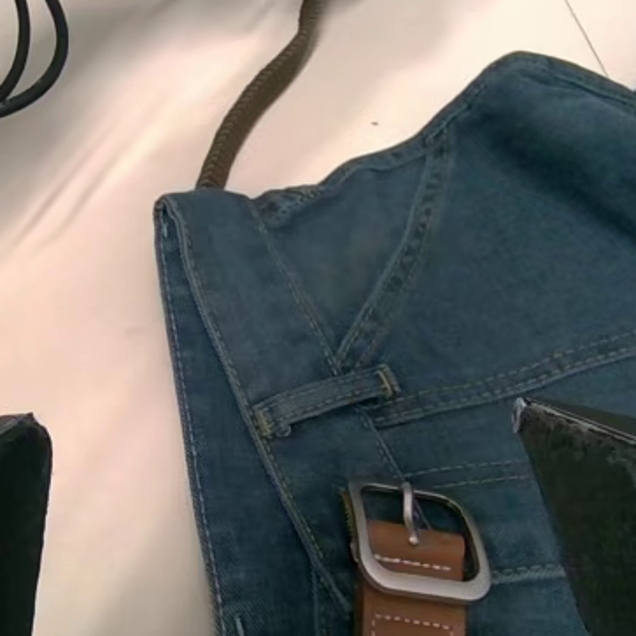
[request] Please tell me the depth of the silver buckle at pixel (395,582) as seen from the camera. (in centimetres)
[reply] I'd estimate 19.4 cm.
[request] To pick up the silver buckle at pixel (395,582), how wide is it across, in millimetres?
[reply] Best guess: 39 mm.
